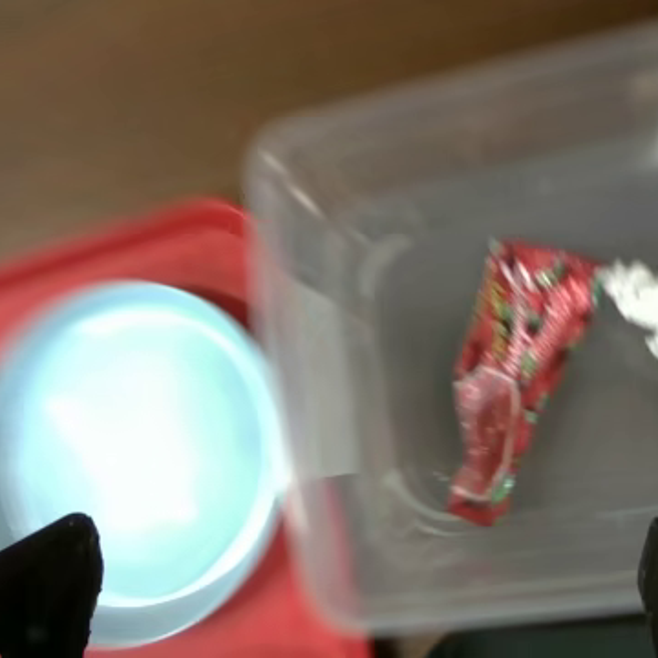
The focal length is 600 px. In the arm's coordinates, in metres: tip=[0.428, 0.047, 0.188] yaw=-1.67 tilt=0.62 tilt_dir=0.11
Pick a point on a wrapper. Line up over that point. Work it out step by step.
Wrapper: pixel (540, 293)
Going straight down, the gripper lands at: (430, 470)
Offset right in the image: about 0.051 m
Offset up in the image: about 0.080 m
Image right, in the arm's axes = (cos(yaw), sin(yaw)) = (cos(-1.67), sin(-1.67)) = (-0.099, -0.995)
Image up, in the arm's axes = (-sin(yaw), cos(yaw)) = (0.995, -0.099)
Move = offset right * image right + offset up * image up = 0.051 * (-0.099, -0.995) + 0.080 * (0.995, -0.099) = (0.075, -0.059) m
Target = tip + move = (0.428, 0.047) + (0.075, -0.059) = (0.503, -0.012) m
Distance to move = sqrt(0.075^2 + (-0.059)^2) = 0.095 m
Lined up to begin with (within 0.02 m)? 0.095 >= 0.02, so no
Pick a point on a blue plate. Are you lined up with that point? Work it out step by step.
Blue plate: pixel (128, 437)
Going straight down, the gripper lands at: (430, 470)
Offset right in the image: about -0.155 m
Offset up in the image: about 0.015 m
Image right, in the arm's axes = (cos(yaw), sin(yaw)) = (cos(-1.67), sin(-1.67)) = (-0.099, -0.995)
Image up, in the arm's axes = (-sin(yaw), cos(yaw)) = (0.995, -0.099)
Move = offset right * image right + offset up * image up = -0.155 * (-0.099, -0.995) + 0.015 * (0.995, -0.099) = (0.030, 0.153) m
Target = tip + move = (0.428, 0.047) + (0.030, 0.153) = (0.458, 0.200) m
Distance to move = sqrt(0.030^2 + 0.153^2) = 0.156 m
Lined up (within 0.02 m)? 0.156 >= 0.02, so no
